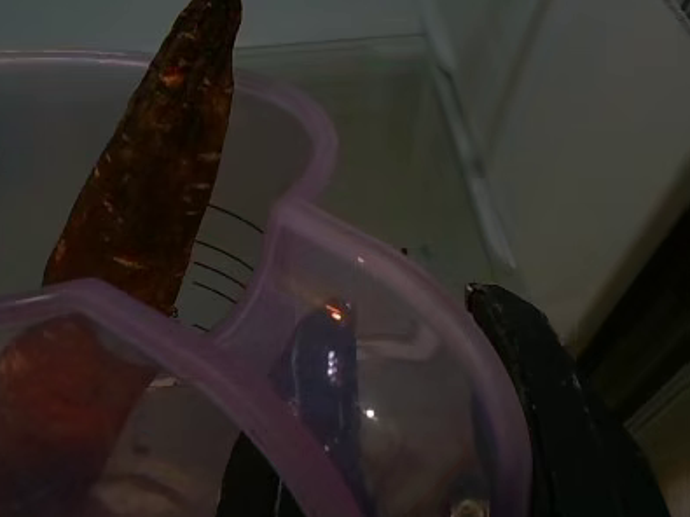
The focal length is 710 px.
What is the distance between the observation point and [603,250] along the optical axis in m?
0.279

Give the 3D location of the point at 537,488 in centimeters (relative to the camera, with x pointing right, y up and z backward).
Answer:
(1.8, -2.2, -6.9)

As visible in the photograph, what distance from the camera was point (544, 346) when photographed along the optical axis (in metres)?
0.079

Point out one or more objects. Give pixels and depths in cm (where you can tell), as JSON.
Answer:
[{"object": "translucent purple plastic measuring cup", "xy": [55, 379]}, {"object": "long reddish-brown tapered vegetable", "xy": [142, 222], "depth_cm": 11.0}]

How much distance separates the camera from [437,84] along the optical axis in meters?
0.445

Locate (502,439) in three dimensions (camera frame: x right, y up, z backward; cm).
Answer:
(1.5, -1.8, -7.1)

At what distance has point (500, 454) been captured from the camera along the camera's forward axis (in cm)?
7.1

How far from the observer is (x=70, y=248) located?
10.9 centimetres

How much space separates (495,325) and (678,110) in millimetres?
154

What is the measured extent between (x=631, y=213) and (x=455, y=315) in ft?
0.631

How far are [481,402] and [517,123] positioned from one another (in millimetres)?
284

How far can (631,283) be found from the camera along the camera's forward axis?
0.273 metres

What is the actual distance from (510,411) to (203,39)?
0.070 meters

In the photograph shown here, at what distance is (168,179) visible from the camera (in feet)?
0.358

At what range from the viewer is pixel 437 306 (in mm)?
80
